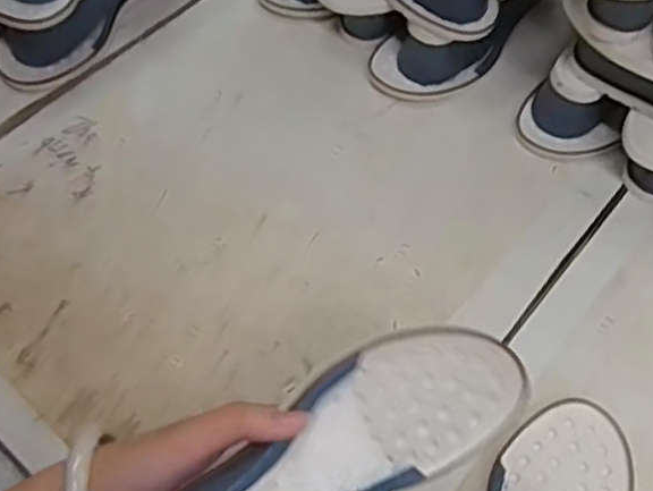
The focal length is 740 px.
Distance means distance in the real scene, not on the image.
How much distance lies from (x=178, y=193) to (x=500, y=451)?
0.32 metres

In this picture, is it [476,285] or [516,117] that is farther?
[516,117]

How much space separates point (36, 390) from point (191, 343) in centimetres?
11.4

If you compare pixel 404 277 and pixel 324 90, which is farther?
pixel 324 90

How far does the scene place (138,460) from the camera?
0.38 m

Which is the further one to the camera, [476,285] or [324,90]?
[324,90]

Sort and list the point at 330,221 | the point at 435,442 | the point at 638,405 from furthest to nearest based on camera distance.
1. the point at 330,221
2. the point at 638,405
3. the point at 435,442

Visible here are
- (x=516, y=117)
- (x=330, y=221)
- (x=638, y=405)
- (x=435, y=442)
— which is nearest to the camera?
(x=435, y=442)

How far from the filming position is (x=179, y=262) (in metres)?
0.59

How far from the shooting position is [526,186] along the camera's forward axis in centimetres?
65.3

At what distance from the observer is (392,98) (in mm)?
685

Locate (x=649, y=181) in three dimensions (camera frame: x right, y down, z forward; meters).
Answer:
(0.274, -0.055, 0.639)

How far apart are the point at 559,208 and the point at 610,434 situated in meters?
0.20

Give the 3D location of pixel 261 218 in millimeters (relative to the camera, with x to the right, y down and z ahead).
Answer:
(-55, -23, 613)

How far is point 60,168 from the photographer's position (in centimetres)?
62.9

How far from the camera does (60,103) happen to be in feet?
2.16

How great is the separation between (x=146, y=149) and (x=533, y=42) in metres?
0.39

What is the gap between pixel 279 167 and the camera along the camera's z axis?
64.1 centimetres

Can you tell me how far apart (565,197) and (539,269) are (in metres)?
0.08

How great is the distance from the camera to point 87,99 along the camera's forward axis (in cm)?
66.8

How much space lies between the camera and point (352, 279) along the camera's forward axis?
1.937ft

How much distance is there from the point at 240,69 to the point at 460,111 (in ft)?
0.68

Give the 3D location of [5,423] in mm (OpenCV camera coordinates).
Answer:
(-227, 125, 520)
